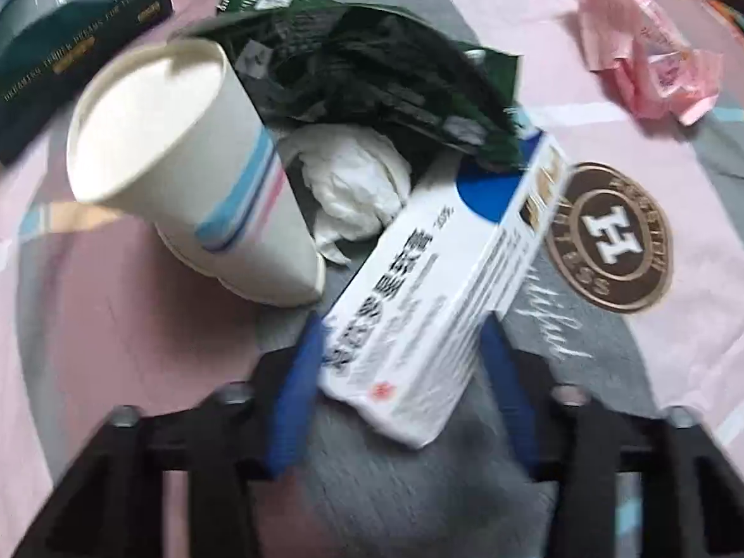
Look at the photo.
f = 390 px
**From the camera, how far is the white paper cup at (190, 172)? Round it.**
About 8cm

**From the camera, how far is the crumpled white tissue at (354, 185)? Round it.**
About 13cm

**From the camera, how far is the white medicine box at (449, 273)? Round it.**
About 13cm

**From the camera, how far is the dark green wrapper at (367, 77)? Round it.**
About 12cm

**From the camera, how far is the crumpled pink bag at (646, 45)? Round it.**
About 19cm

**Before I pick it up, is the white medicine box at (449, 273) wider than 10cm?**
No

